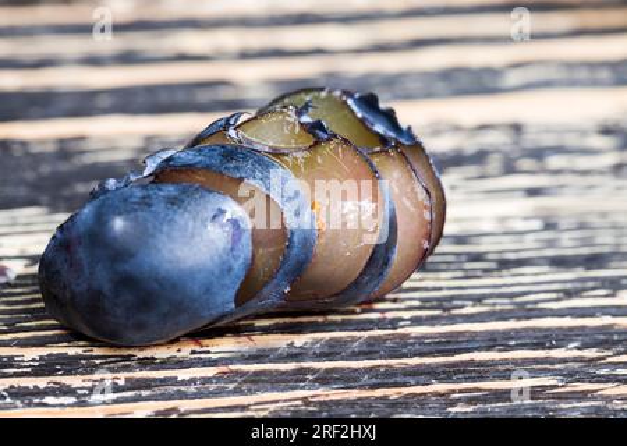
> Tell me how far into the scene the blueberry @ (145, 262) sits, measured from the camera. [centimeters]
~9.1 cm
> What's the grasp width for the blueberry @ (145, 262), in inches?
~0.5 in
